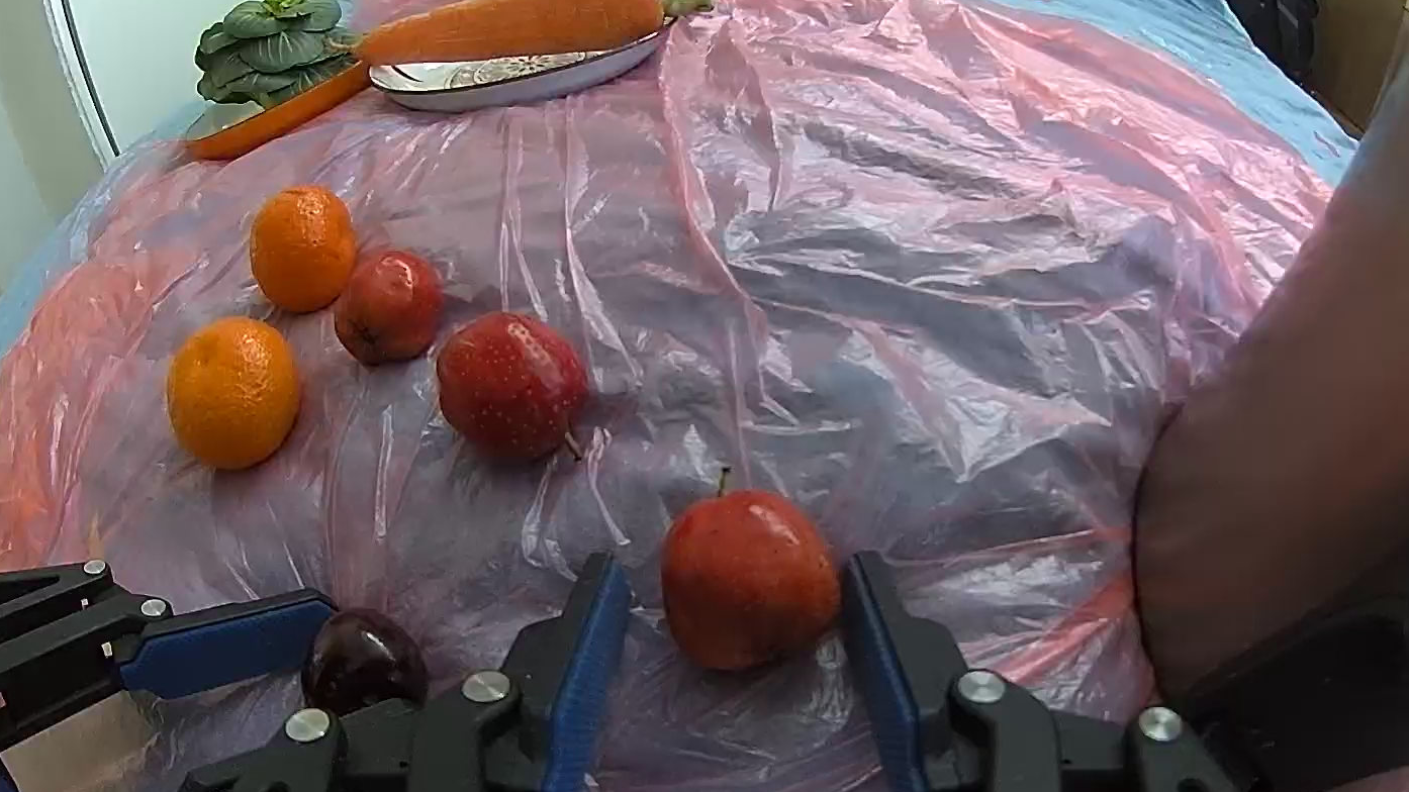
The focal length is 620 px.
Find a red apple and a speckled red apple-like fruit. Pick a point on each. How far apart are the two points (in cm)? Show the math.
Red apple: at (511, 383), depth ~ 12.6 cm
Speckled red apple-like fruit: at (748, 575), depth ~ 10.1 cm
Difference across the image ~ 5.9 cm
Depth difference = 12.6 - 10.1 = 2.5 cm
Straight-line distance = sqrt(difference across the image**2 + depth difference**2) = sqrt(5.9**2 + 2.5**2) = 6.4 cm
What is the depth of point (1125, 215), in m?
0.16
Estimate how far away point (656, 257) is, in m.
0.17
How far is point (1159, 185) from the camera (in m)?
0.18
